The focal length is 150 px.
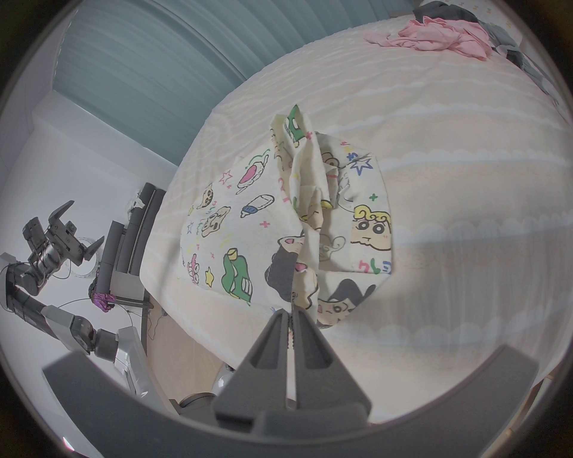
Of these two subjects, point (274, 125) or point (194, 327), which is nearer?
point (274, 125)

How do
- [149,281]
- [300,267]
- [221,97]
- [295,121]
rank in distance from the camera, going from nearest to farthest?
1. [300,267]
2. [295,121]
3. [149,281]
4. [221,97]

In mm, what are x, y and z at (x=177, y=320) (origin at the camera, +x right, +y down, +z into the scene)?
(-234, 195, 259)

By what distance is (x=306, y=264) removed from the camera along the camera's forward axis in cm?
9.4

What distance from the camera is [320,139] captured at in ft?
0.507

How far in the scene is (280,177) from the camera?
0.134 meters

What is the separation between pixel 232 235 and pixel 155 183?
2422mm

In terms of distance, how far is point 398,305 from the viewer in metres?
0.091

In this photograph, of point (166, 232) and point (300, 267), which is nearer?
point (300, 267)

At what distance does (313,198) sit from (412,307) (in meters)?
0.116

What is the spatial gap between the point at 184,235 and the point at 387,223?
262mm

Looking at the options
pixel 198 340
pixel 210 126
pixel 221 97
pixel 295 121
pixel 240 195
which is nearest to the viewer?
pixel 295 121

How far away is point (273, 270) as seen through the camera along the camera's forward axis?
0.095 m

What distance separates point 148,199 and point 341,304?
242.9 cm

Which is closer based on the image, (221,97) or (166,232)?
(166,232)

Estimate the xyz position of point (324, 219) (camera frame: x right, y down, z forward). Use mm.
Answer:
(35, -10, 140)

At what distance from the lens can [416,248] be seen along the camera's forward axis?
0.318 ft

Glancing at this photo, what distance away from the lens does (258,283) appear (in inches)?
3.90

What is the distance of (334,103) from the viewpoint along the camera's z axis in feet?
0.679

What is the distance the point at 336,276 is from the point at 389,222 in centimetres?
6.0

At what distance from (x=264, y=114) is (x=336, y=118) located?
241 mm

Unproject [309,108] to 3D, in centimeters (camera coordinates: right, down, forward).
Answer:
(4.4, -22.4, 23.9)

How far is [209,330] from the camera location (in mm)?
190
